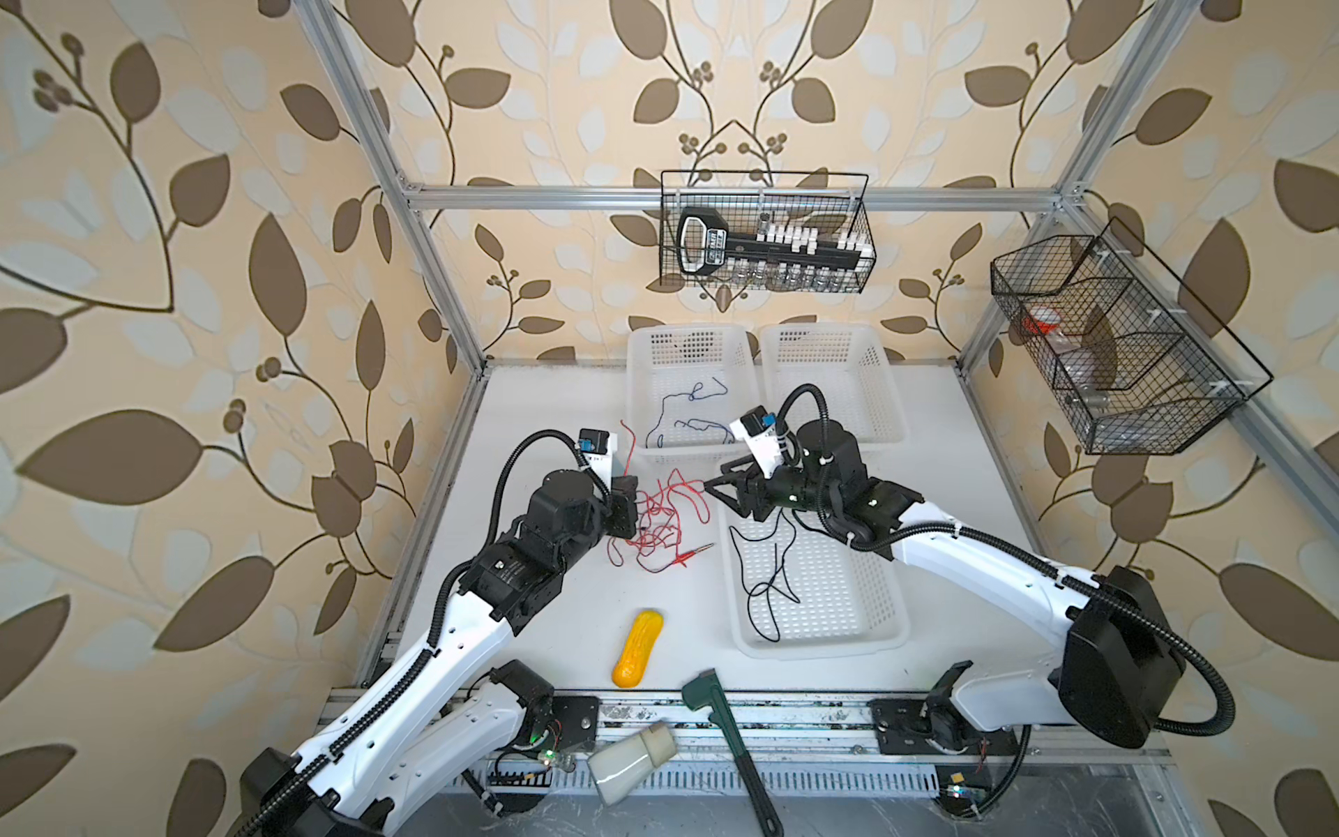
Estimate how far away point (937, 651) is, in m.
0.85
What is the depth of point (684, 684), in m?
0.78
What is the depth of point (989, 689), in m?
0.59
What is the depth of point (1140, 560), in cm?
79.1
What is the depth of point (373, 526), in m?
0.88
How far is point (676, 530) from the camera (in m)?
0.94
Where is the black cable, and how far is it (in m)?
(778, 563), 0.906 m
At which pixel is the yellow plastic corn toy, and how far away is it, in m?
(644, 635), 0.803 m
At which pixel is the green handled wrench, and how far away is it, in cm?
(705, 690), 77.5 cm
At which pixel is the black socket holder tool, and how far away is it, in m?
(704, 242), 0.851 m
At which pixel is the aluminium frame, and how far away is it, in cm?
(592, 722), 75.2 cm
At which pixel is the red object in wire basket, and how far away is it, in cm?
(1046, 319), 81.7 cm
